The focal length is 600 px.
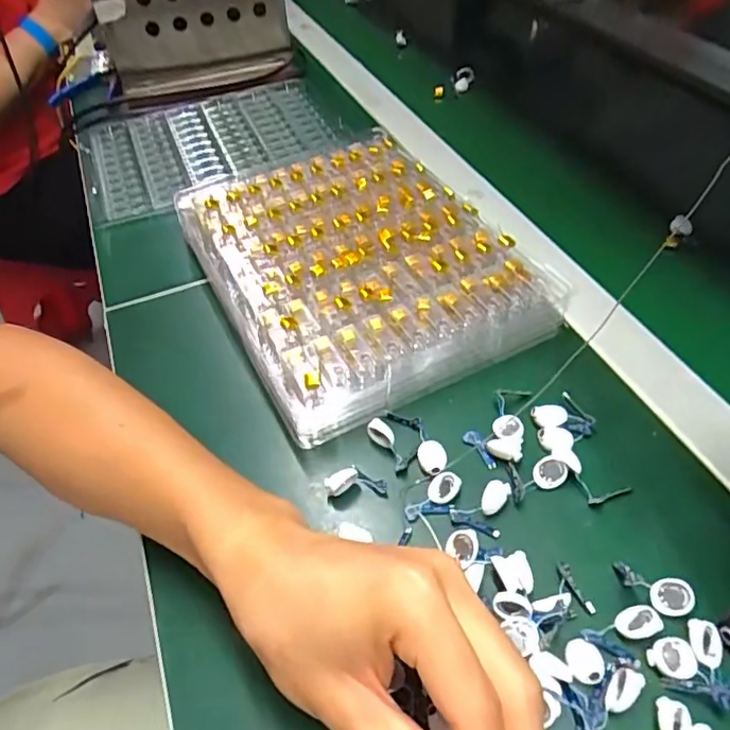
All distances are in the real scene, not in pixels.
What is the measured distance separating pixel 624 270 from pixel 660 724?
2.628 feet

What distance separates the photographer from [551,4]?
85.2cm

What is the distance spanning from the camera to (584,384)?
0.353 meters

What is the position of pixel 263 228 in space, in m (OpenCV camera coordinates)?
(-0.077, -0.104, 0.456)

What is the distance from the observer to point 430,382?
0.364 metres

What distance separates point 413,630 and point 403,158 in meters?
0.389

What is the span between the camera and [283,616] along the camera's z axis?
235 mm

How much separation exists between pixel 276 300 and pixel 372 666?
0.804 ft

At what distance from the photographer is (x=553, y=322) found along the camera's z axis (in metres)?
0.385

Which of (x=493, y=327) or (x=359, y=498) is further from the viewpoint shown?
(x=493, y=327)

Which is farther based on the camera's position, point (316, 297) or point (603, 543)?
point (316, 297)

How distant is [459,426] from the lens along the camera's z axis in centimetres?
36.2

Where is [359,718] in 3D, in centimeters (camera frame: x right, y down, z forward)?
(-0.2, 12.5, 21.0)

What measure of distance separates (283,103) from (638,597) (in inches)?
24.76

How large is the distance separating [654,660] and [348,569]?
0.148 meters

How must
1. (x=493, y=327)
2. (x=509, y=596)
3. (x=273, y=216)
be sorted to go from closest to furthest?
(x=509, y=596) < (x=493, y=327) < (x=273, y=216)

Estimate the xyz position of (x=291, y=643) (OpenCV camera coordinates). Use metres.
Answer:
(-0.028, 0.107, 0.230)

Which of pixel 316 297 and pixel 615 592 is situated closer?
pixel 615 592

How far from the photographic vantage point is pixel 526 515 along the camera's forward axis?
12.31 inches

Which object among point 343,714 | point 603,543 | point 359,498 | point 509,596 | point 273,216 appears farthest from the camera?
point 273,216

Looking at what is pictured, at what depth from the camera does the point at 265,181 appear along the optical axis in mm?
489

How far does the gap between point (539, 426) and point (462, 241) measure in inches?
5.68

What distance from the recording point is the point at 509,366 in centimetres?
37.6
